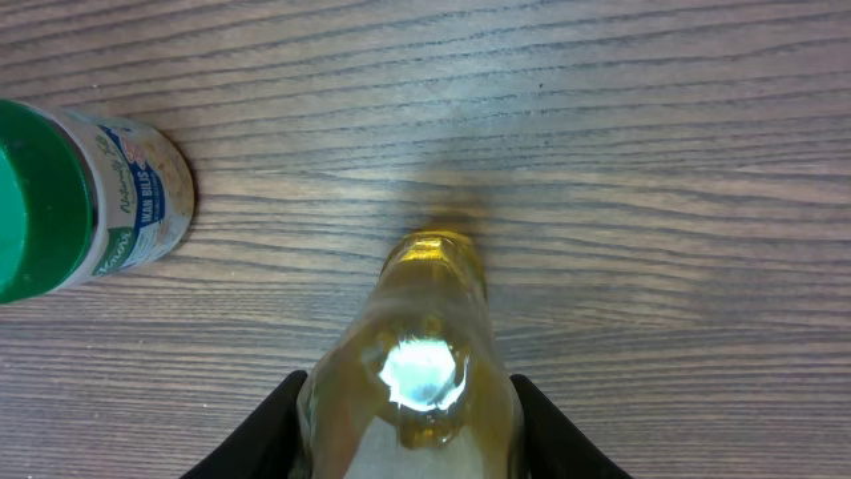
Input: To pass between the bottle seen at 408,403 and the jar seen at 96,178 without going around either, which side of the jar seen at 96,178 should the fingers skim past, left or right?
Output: right
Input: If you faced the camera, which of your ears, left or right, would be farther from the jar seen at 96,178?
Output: left
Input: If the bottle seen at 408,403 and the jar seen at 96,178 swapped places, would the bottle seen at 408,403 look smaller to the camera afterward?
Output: yes
